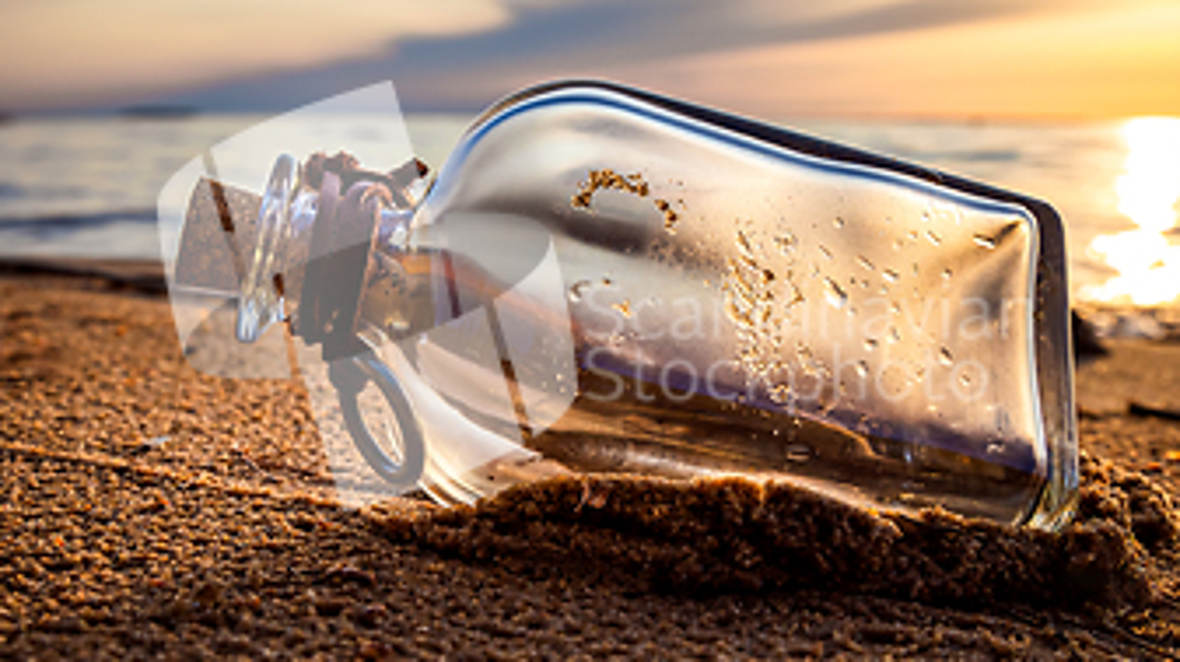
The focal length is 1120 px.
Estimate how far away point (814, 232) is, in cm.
15.2
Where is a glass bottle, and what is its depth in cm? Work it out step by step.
Pixel: (681, 313)
Edges: (253, 264), (1066, 355)
Apparent span = sqrt((1066 - 253)^2 + (355 - 264)^2) = 818 px
Actual span ≈ 11.1 cm
Distance from the camera = focal length * actual span / apparent span = 1120 * 11.1 / 818 = 15.2 cm
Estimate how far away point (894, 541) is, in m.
0.145
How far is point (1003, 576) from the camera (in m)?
0.145
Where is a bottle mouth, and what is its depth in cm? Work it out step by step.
Pixel: (271, 257)
Edges: (253, 341), (285, 155)
Apparent span = sqrt((285 - 253)^2 + (341 - 155)^2) = 189 px
Actual span ≈ 2.5 cm
Distance from the camera = focal length * actual span / apparent span = 1120 * 2.5 / 189 = 14.8 cm
